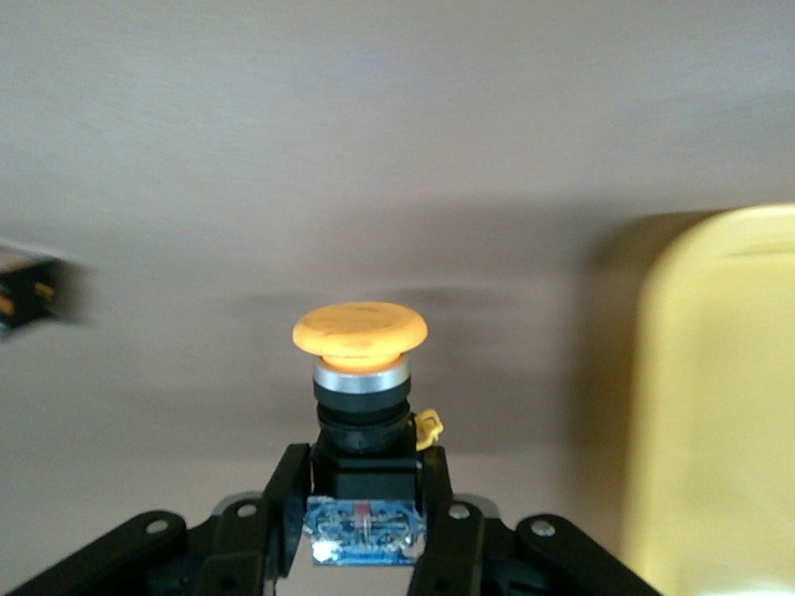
Q1. Suppose someone pokes the yellow tray at x=708, y=527 so it slides right in the picture; does it go toward the centre or away from the centre of the frame?
A. toward the centre
B. away from the centre
A1. B. away from the centre

Q2. Scanning the photo from its left edge to its right, does the centre come before or after the yellow tray at x=708, y=527?
A. before
B. after
A2. A. before

